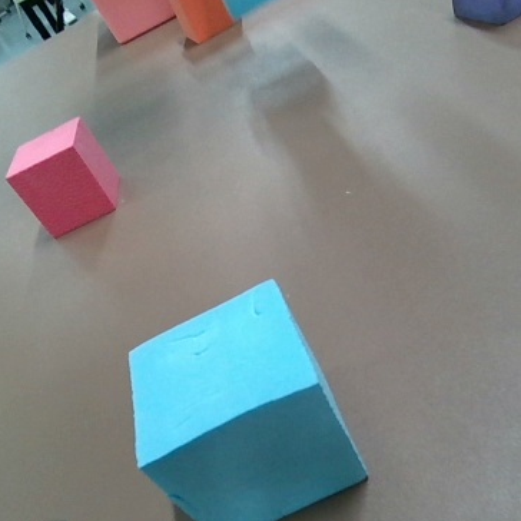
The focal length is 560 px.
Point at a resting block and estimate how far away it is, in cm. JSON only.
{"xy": [244, 441], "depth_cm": 17.8}
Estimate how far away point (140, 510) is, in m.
0.24
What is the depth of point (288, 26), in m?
0.59
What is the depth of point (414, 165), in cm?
33.1
